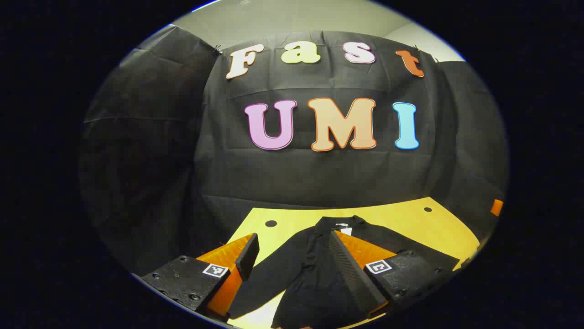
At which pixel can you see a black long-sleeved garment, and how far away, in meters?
(301,269), 0.309 meters

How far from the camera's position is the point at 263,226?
559 millimetres

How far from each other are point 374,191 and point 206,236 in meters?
1.094

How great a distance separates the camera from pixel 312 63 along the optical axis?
62.2cm

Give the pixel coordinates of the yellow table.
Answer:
(410, 226)

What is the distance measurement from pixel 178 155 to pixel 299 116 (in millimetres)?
708

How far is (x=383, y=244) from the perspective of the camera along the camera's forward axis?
1.146 feet

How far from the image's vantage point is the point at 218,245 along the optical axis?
806mm

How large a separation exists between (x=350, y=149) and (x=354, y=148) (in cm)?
2.2

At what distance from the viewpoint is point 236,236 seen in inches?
19.01

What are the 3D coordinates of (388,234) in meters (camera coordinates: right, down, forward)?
(0.359, 0.290, 0.391)

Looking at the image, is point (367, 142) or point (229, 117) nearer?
point (367, 142)

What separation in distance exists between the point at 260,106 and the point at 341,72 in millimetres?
512

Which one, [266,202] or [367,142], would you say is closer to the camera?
[367,142]

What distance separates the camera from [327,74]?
2.049 feet

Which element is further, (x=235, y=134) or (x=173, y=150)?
(x=235, y=134)

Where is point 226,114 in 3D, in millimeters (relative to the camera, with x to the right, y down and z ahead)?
(-400, -362, 769)

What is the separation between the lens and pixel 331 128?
2.251 ft

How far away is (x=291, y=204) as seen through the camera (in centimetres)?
80.7
